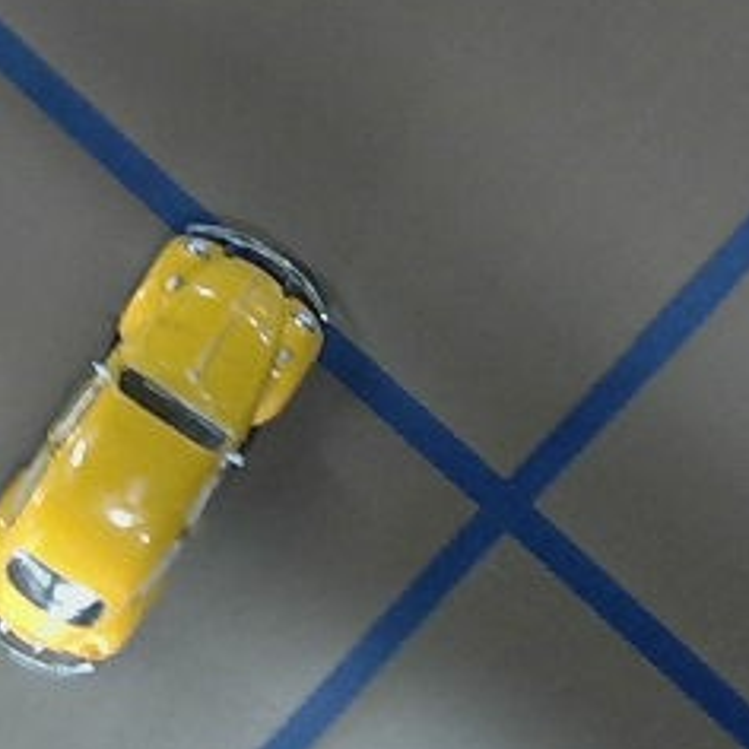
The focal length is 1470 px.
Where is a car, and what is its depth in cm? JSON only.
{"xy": [226, 318], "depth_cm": 36.9}
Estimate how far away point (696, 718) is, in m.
0.41
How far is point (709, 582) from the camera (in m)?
0.41
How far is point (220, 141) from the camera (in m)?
0.39
